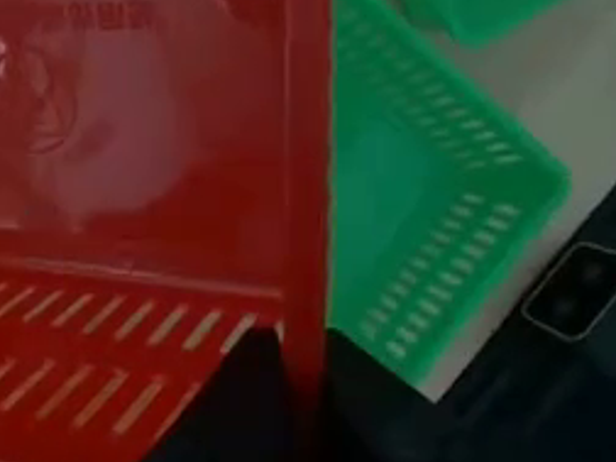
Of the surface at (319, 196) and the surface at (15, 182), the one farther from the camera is the surface at (15, 182).
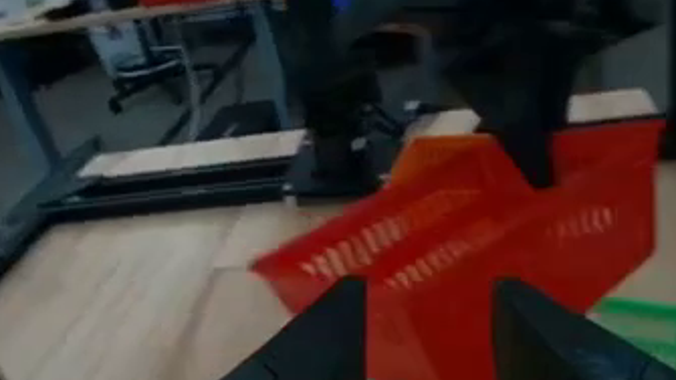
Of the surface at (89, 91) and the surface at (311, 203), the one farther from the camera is the surface at (89, 91).
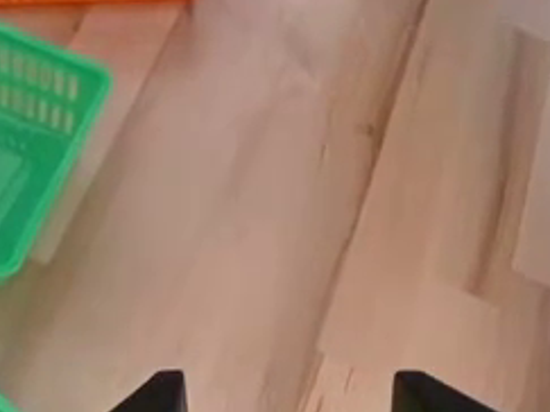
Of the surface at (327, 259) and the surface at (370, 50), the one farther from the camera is the surface at (370, 50).
